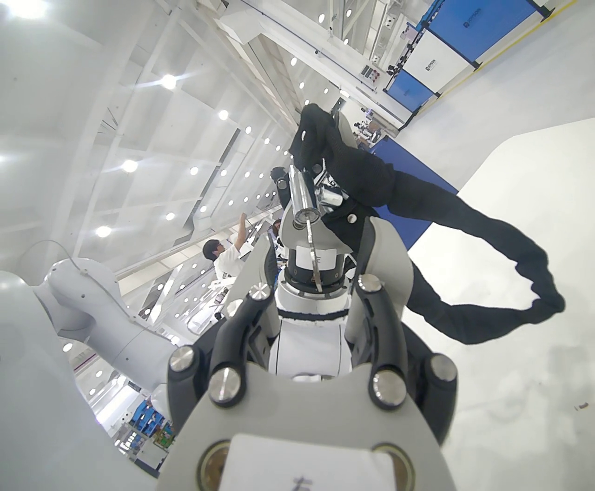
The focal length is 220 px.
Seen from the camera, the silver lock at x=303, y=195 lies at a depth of 6 inches.
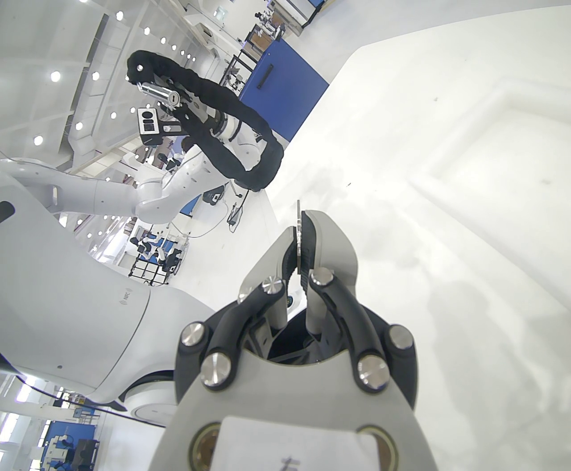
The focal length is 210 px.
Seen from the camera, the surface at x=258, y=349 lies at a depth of 3 inches.
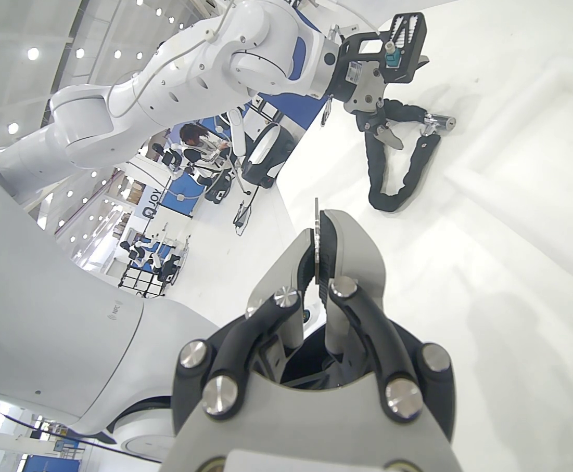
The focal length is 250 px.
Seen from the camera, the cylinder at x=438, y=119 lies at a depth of 13 inches.
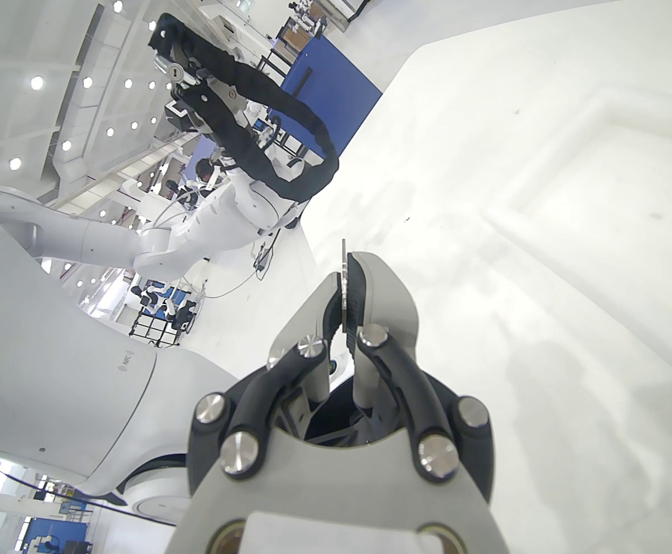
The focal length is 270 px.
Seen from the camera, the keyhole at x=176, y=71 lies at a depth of 11 inches.
